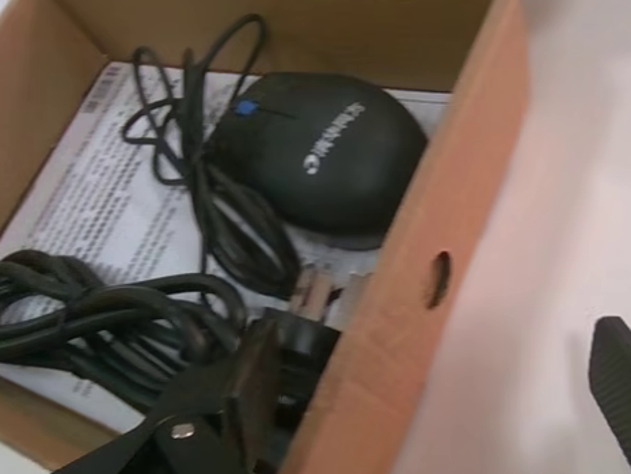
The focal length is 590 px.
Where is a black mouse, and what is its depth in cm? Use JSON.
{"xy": [318, 140], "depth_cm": 20.1}
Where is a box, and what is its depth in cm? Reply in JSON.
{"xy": [418, 35], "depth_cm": 21.5}
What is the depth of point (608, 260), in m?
0.19
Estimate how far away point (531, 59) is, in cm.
22.7
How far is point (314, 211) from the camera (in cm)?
20.1
